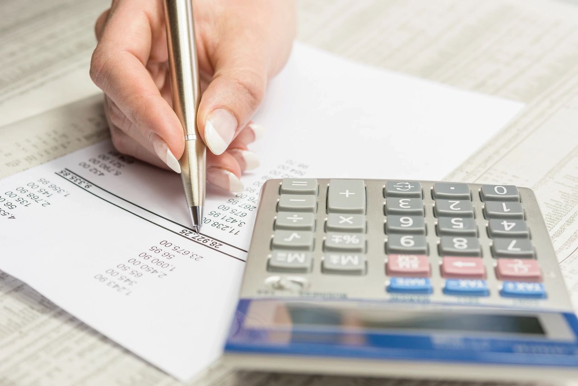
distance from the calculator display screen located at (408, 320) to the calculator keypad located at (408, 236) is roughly 38 mm
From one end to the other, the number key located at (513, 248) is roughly 14 mm.
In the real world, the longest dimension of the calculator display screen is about 83 mm.
